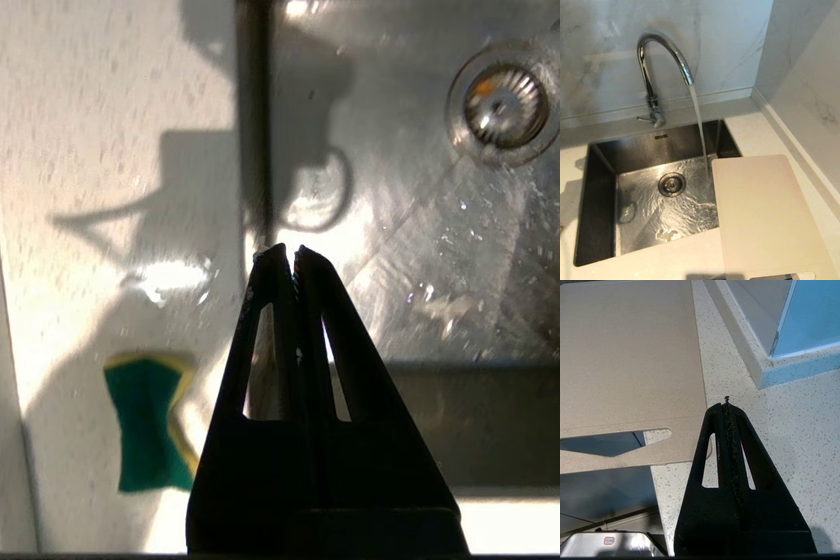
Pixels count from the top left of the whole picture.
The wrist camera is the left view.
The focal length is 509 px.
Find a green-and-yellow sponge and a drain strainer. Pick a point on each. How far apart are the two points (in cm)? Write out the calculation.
Green-and-yellow sponge: pixel (145, 425), depth ≈ 32.2 cm
Drain strainer: pixel (505, 106), depth ≈ 51.3 cm
Difference in the image plane ≈ 42.3 cm
Depth difference = 51.3 - 32.2 = 19.1 cm
Straight-line distance = √(difference in the image plane² + depth difference²) = √(42.3² + 19.1²) = 46.4 cm
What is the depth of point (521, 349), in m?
0.553
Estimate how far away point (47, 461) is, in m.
0.334
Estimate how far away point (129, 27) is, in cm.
28.7
